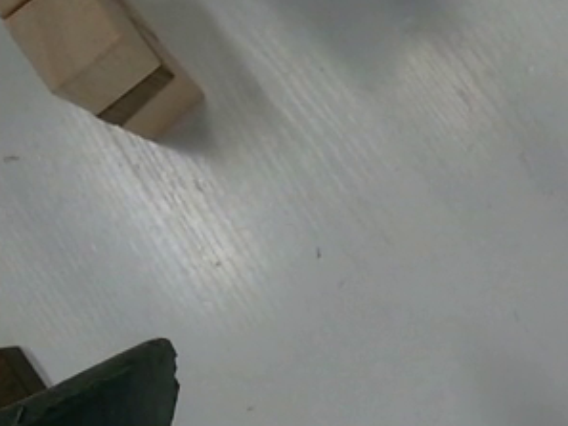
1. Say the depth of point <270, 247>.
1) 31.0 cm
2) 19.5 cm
1) 31.0 cm
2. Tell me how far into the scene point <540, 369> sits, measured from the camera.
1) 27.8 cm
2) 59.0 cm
1) 27.8 cm
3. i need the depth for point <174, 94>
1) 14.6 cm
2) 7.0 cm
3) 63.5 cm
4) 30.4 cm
4) 30.4 cm
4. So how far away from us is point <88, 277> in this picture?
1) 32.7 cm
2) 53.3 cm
1) 32.7 cm
